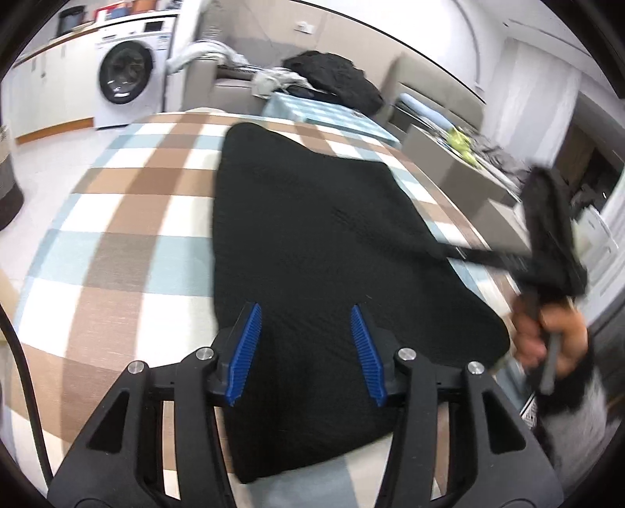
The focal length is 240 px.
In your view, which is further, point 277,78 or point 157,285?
point 277,78

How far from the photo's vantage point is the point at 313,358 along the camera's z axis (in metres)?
0.167

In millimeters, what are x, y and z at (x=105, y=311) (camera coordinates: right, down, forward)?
(-177, 54, 156)

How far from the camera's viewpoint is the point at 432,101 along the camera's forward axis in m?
2.845

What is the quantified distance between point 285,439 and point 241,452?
0.031 meters

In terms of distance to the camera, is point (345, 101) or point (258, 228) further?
point (345, 101)

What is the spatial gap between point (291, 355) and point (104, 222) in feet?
0.855

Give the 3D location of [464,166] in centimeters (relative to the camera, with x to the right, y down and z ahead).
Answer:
(68.3, -36.1, 84.1)

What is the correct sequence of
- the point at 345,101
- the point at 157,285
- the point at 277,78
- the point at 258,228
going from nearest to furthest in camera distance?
the point at 157,285 < the point at 258,228 < the point at 277,78 < the point at 345,101

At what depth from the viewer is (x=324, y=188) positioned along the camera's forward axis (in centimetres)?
32.6

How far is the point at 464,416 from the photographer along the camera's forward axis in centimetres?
5.0

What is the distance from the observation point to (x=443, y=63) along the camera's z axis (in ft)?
7.968

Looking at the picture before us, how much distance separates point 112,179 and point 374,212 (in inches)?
15.40

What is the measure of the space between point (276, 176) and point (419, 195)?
12.91 inches

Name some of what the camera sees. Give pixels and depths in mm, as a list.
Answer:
- teal checked cloth (320, 113): 1201 mm
- black knit garment (313, 235): 260 mm

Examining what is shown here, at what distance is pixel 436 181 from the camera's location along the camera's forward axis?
2.962ft

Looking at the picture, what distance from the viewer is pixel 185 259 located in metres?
0.224

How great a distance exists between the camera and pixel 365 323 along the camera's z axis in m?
0.100
